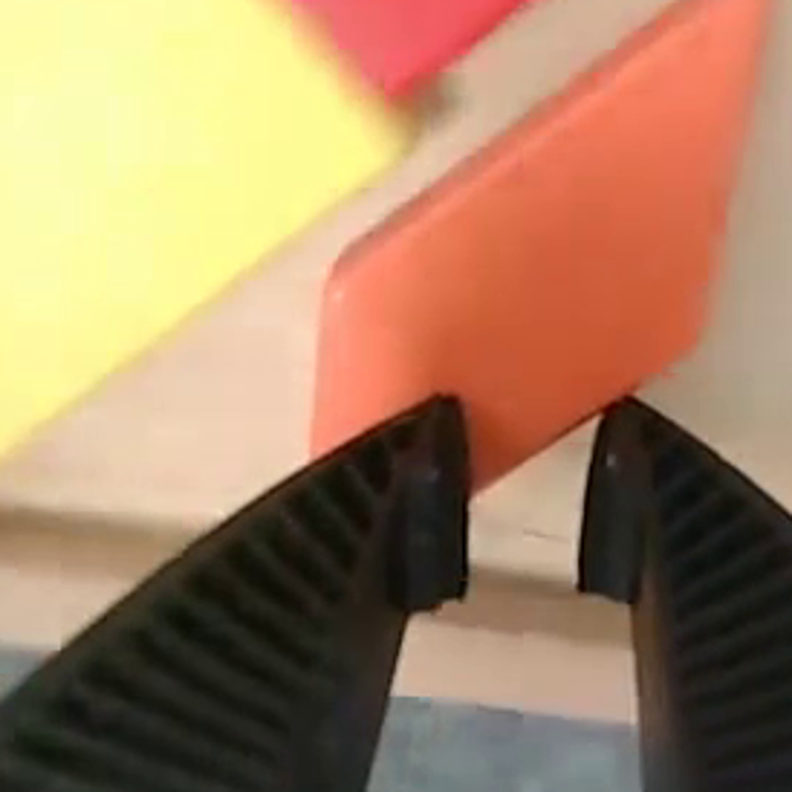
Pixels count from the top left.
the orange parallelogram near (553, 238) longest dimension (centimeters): 5.4
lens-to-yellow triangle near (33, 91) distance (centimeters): 11.5
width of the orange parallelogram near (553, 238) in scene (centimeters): 2.7
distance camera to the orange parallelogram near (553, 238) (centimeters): 11.7
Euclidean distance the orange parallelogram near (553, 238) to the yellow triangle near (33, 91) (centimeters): 4.8
